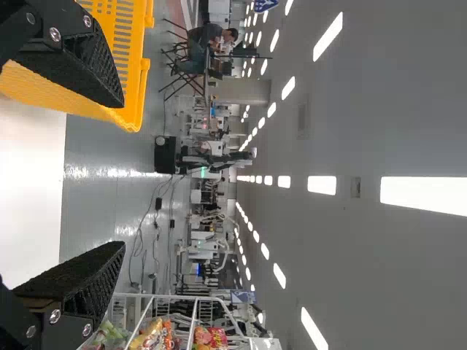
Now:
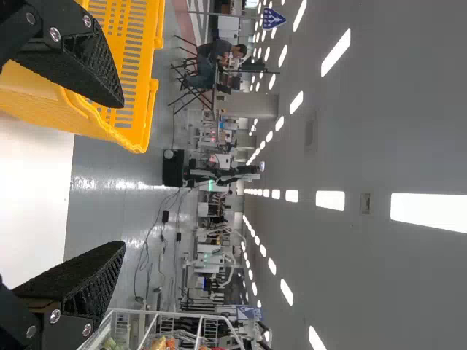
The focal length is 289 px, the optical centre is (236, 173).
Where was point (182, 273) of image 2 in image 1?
[176, 260]
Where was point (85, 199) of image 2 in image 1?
[78, 187]
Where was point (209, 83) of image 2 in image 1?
[200, 68]
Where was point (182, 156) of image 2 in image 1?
[174, 143]
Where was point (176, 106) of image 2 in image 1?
[167, 91]
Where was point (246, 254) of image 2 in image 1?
[240, 240]
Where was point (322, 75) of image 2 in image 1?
[314, 60]
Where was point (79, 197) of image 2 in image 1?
[71, 185]
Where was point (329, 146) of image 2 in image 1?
[321, 131]
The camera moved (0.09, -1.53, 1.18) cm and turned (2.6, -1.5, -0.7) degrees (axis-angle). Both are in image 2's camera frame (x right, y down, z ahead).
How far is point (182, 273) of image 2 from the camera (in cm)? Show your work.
Match in image 1: (176, 260)
Lens distortion: small
Corrected for the turn = (176, 260) rotated by (-2.6, 1.5, 0.7) degrees = (182, 273)
Disparity in x = 182 − 182 = 0 px, too small to triangulate
Depth ≈ 706.5 cm
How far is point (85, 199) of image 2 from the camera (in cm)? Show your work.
Match in image 1: (78, 187)
Lens distortion: small
Corrected for the turn = (78, 187) rotated by (-2.6, 1.5, 0.7) degrees = (87, 198)
Disparity in x = 87 − 85 = 2 px, too small to triangulate
Depth ≈ 213.5 cm
